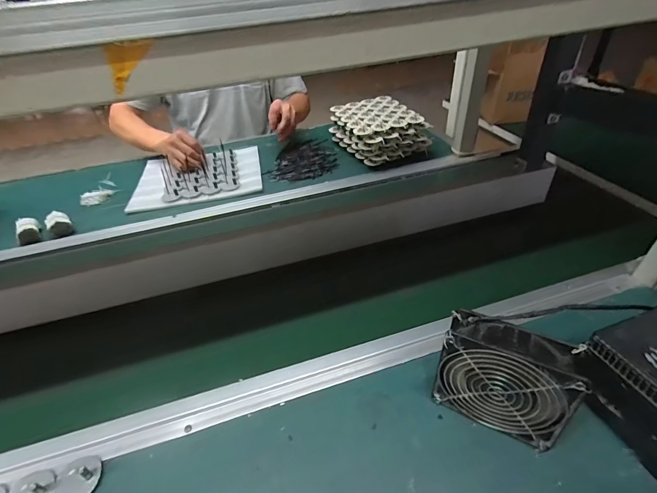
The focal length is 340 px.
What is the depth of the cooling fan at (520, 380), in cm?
34.1
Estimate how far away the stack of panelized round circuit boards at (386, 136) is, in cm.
90.3
